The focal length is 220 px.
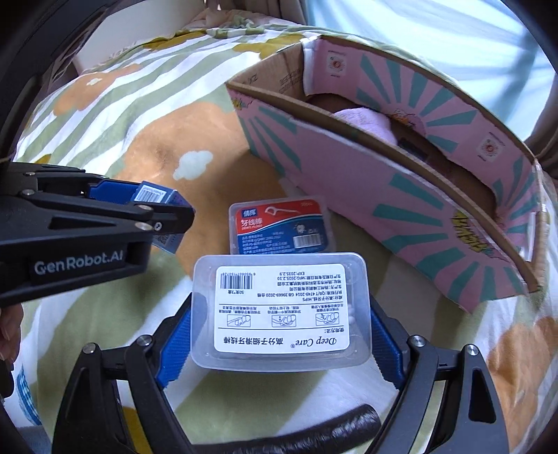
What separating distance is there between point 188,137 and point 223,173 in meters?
0.086

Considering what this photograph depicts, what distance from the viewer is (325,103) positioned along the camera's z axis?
0.240 metres

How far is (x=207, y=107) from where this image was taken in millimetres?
255

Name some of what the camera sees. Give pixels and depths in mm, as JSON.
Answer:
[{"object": "red-and-blue label", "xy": [279, 227], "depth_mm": 155}, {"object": "white printed label", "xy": [279, 307], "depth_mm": 87}]

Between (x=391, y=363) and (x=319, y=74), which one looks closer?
(x=391, y=363)

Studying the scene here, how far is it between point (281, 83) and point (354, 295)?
0.730 feet

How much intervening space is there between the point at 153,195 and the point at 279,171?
0.132 metres

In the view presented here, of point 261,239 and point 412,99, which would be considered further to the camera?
point 412,99

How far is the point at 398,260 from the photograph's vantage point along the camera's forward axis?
0.557 feet

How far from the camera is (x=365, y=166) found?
12.4 cm

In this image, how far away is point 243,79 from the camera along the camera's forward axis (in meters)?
0.155

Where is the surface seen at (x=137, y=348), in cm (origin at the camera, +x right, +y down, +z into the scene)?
(-5.5, 4.3, 6.2)

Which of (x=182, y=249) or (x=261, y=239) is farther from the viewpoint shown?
(x=182, y=249)

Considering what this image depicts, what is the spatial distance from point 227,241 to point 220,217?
0.025 metres

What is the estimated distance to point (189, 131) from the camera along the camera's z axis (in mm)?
235

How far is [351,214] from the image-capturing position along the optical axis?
0.179 meters

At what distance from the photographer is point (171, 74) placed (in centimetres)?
31.2

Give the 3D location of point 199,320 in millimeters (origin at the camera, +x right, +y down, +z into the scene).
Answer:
(-36, 37, 86)
